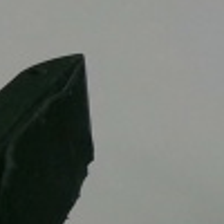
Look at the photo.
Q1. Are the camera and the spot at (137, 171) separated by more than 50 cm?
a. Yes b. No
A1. b

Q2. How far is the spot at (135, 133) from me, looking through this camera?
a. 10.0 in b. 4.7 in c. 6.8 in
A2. a

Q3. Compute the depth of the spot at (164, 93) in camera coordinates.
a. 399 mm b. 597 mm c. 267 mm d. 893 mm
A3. c

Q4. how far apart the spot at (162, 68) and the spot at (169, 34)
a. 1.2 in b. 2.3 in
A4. a

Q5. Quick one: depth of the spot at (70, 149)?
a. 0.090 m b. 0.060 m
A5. a

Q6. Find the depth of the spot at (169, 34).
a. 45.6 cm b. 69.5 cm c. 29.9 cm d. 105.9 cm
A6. c

